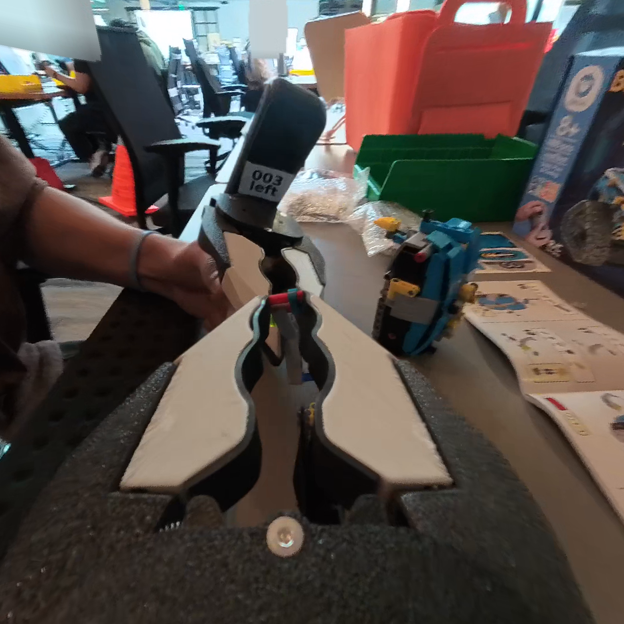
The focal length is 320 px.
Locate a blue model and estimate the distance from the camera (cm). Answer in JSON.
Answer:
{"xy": [429, 288], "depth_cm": 26.7}

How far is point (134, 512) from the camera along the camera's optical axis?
0.178 ft

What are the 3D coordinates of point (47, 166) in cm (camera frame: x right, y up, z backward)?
(-218.0, 118.2, -257.6)

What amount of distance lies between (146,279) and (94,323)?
4.338ft

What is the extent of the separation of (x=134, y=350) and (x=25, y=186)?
0.237 meters

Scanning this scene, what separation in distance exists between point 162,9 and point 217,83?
379.7 cm

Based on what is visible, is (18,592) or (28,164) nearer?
(18,592)

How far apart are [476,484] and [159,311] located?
323 millimetres

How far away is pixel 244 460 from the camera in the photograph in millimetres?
68

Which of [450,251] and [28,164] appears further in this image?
[28,164]

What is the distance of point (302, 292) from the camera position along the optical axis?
0.461 ft

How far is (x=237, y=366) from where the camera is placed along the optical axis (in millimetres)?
90

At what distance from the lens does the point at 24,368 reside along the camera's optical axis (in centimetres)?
33.4

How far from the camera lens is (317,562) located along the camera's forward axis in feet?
0.152

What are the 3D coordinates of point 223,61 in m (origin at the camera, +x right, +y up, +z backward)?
(-1.063, 2.934, -3.941)

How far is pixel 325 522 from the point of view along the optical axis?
19.4cm

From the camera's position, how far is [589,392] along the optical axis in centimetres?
28.4

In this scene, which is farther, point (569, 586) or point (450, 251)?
point (450, 251)
